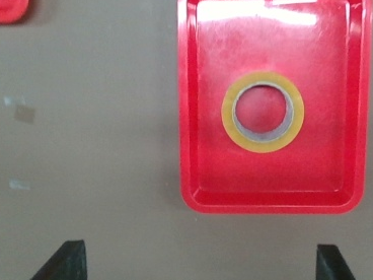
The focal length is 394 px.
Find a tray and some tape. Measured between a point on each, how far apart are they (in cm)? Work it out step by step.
Tray: at (208, 159), depth ≈ 58.9 cm
Tape: at (262, 112), depth ≈ 57.9 cm
Gap across the image ≈ 10.8 cm
Depth gap = 58.9 - 57.9 = 1.0 cm
Total distance = sqrt(gap across the image^2 + depth gap^2) = sqrt(10.8^2 + 1.0^2) = 10.8 cm
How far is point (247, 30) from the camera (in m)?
0.56
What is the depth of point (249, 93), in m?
0.57
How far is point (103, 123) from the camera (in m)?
0.59
